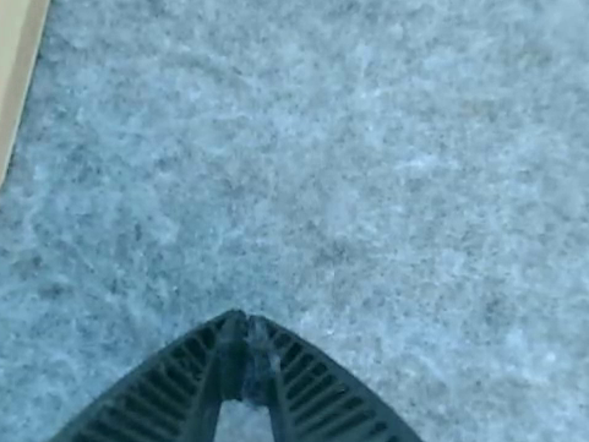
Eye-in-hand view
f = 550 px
### How far back from the lens is point x=480, y=375 in centimetres? No need to be exact.
13

### If you stretched a string from point x=480, y=375 straight to point x=60, y=327, how long would it be in centimetres? No need to be exact.
10

### At what distance from the camera does point x=474, y=97 appear in centimetres? No need to be exact.
14

### What's the range from the camera to point x=42, y=263 in centimetres? No need to be exact.
14

### Distance from point x=474, y=97 to point x=42, y=263 in centimetres? No need to be exact.
12

### What distance is point x=349, y=134 from the camera at in centimetres? No need to be exact.
14

